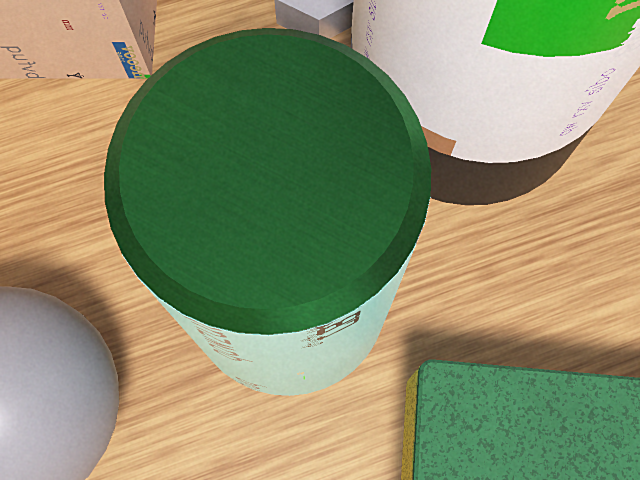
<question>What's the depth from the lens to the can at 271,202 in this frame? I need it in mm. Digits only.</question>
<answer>155</answer>
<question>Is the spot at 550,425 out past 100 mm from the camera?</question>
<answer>Yep.</answer>
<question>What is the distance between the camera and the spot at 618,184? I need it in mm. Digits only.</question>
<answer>287</answer>
